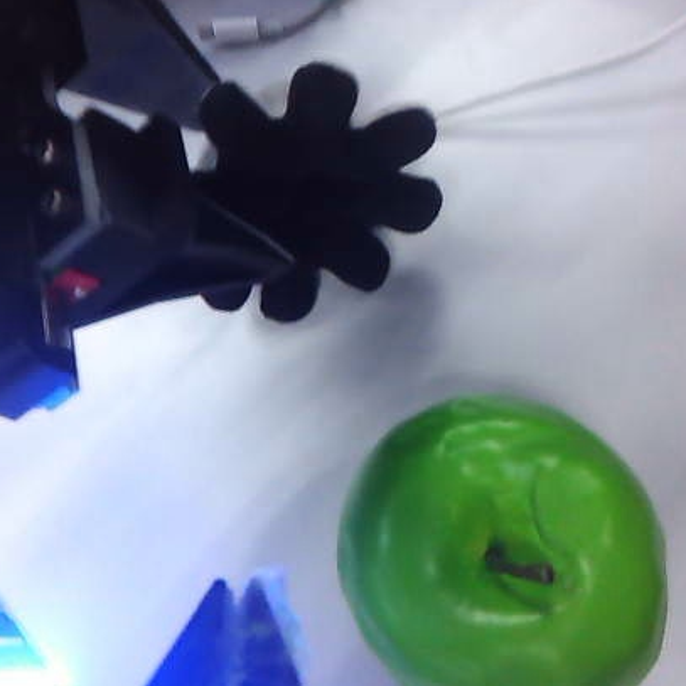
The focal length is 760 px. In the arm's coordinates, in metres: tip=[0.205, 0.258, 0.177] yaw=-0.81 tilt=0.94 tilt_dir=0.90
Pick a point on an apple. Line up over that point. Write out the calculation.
Apple: pixel (501, 543)
Going straight down, the gripper lands at: (346, 592)
Offset right in the image ≈ 0.037 m
Offset up in the image ≈ 0.012 m
Image right, in the arm's axes = (cos(yaw), sin(yaw)) = (cos(-0.81), sin(-0.81)) = (0.689, -0.724)
Image up, in the arm's axes = (-sin(yaw), cos(yaw)) = (0.724, 0.689)
Move = offset right · image right + offset up · image up = 0.037 · (0.689, -0.724) + 0.012 · (0.724, 0.689) = (0.034, -0.019) m
New position = tip + move = (0.205, 0.258) + (0.034, -0.019) = (0.239, 0.239) m
Length of the move = √(0.034² + (-0.019)²) = 0.039 m
Lined up before the move (within 0.02 m)? 0.039 ≥ 0.02, so no
